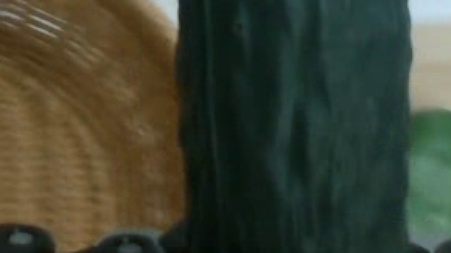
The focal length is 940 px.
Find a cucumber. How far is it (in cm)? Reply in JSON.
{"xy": [293, 19], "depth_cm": 12.2}
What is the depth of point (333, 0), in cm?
12.3
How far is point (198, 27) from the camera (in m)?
0.128
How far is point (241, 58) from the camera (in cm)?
12.4
